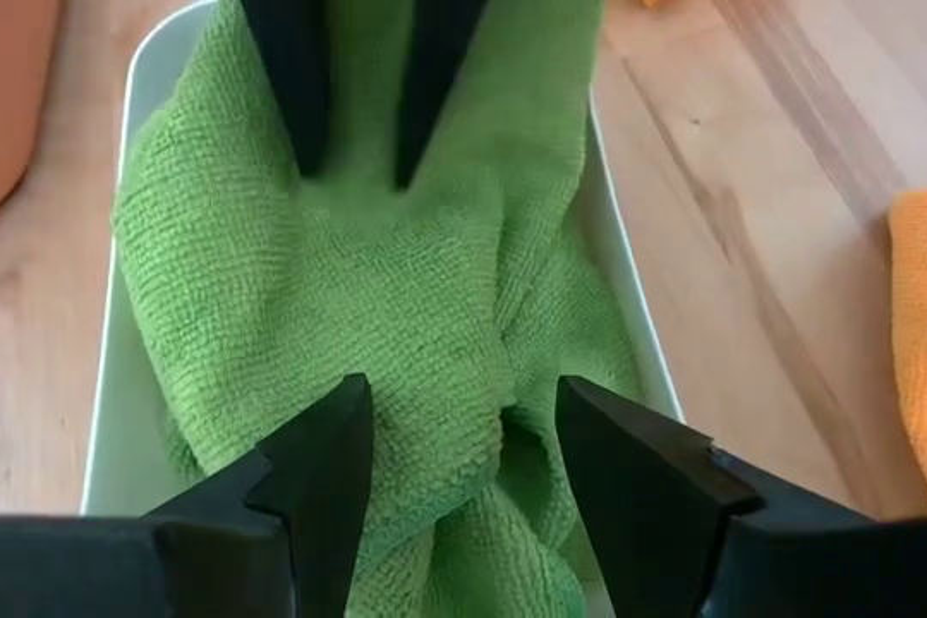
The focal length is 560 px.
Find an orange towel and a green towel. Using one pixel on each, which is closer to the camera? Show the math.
Orange towel: at (924, 217), depth ≈ 17.0 cm
Green towel: at (306, 282), depth ≈ 12.7 cm
Comparison: 12.7 < 17.0
Closer to the camera: green towel
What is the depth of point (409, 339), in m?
0.122
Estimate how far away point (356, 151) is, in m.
0.129
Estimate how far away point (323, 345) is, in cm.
12.2
